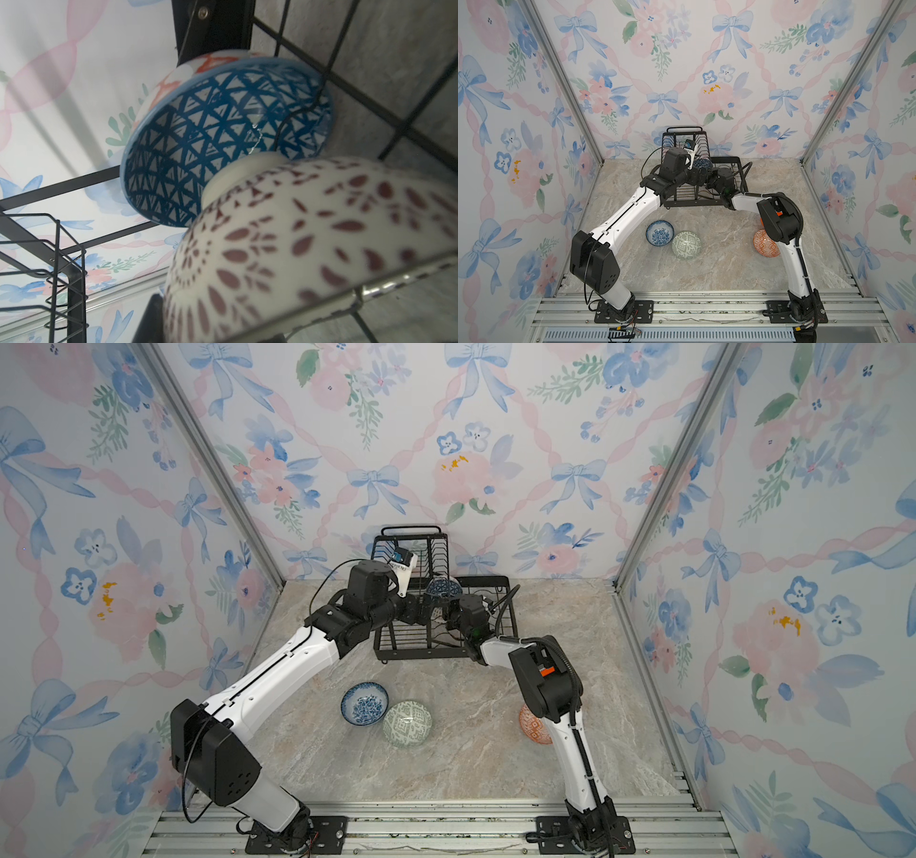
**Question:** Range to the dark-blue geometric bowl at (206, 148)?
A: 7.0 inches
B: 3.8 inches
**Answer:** A

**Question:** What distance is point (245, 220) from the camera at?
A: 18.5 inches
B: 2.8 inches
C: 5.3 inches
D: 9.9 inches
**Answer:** B

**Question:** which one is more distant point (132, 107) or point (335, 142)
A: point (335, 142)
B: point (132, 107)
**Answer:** B

